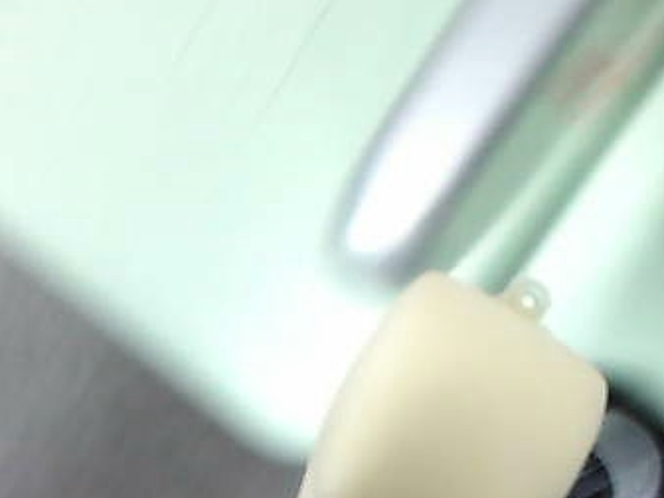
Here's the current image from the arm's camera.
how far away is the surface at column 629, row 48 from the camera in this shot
7.8 inches
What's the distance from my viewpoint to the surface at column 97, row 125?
9.2 inches
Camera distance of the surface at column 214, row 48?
8.7 inches
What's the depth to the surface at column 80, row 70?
9.2 inches
